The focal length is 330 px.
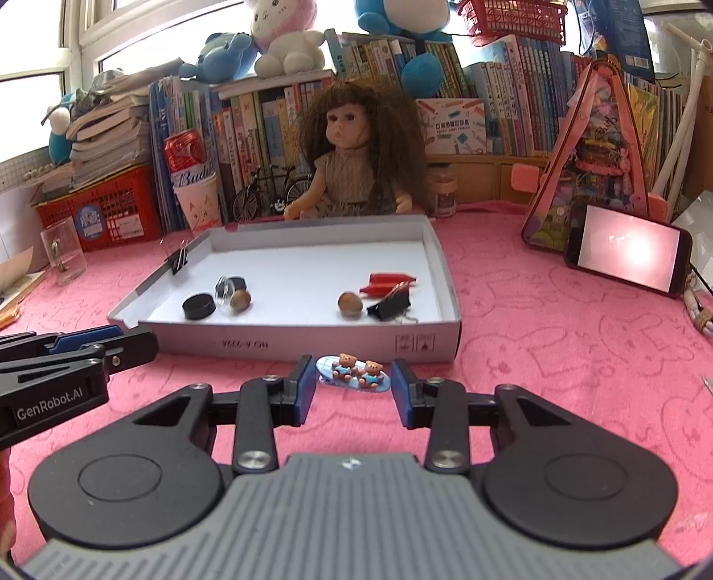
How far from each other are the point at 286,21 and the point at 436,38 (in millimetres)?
287

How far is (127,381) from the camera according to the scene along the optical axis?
0.730 feet

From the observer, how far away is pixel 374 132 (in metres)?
0.42

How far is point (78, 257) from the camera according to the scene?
443 millimetres

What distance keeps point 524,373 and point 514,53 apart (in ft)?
1.77

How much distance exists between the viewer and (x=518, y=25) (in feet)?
1.35

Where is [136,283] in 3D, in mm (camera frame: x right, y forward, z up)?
(-300, 391, 2)

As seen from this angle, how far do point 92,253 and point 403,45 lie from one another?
74.8 cm

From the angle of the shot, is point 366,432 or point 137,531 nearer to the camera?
point 137,531

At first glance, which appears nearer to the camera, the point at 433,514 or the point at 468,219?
the point at 433,514

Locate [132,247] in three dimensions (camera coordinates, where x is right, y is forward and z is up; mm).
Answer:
(-432, 544, 72)

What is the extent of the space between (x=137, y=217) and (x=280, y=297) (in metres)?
0.43

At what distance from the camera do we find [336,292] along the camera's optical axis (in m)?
0.32

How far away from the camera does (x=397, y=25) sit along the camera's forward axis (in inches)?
18.07

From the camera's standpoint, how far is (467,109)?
47.5 centimetres

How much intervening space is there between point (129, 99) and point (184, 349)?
510 mm

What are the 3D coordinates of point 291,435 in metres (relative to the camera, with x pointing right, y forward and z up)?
(-0.037, 0.183, -0.090)

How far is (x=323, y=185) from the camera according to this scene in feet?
1.59

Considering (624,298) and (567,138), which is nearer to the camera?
(624,298)

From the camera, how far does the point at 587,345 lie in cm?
21.7

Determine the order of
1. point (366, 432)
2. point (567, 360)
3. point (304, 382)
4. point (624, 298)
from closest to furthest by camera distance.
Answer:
point (304, 382)
point (366, 432)
point (567, 360)
point (624, 298)

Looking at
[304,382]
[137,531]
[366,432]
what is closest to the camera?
[137,531]

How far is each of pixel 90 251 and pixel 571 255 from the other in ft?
2.89
